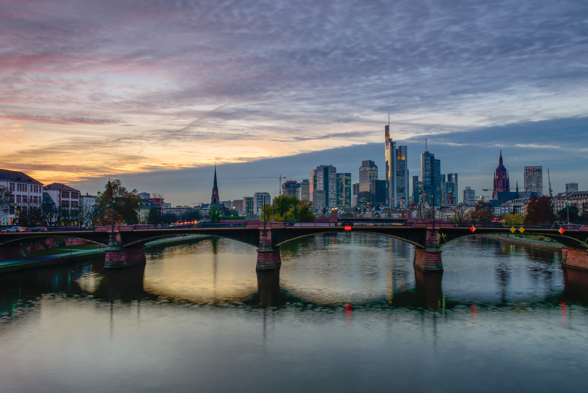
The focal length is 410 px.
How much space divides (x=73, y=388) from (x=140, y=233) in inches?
2080

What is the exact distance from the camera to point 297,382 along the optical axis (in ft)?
92.7

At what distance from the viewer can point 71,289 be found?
5988 centimetres

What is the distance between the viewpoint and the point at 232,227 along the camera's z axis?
79188 mm

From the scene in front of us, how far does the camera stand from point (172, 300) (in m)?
52.9

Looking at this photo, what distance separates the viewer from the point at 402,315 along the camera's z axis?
45156mm

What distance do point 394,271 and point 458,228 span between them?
13.7 metres

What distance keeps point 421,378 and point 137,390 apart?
19.7 metres

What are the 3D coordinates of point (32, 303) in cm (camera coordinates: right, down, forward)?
(-3280, 1340, 5100)

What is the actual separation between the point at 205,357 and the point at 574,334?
3413 centimetres

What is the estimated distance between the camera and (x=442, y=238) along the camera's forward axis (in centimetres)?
7381

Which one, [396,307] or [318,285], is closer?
[396,307]

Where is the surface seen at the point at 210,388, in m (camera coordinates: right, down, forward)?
(-5.62, 12.98, 27.48)

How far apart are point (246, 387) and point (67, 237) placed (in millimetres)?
66235

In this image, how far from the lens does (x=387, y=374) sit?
2964cm

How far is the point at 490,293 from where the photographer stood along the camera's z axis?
55625 millimetres

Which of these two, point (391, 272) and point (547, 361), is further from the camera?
point (391, 272)

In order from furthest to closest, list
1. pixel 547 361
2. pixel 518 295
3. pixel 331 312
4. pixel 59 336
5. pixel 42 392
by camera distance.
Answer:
pixel 518 295 → pixel 331 312 → pixel 59 336 → pixel 547 361 → pixel 42 392

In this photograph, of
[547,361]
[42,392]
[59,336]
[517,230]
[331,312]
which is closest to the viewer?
[42,392]

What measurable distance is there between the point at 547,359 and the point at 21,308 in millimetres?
55138

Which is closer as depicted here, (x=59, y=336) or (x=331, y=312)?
(x=59, y=336)

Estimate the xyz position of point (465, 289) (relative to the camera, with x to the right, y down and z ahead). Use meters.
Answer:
(24.72, 13.34, 58.56)

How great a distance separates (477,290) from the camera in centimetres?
5791
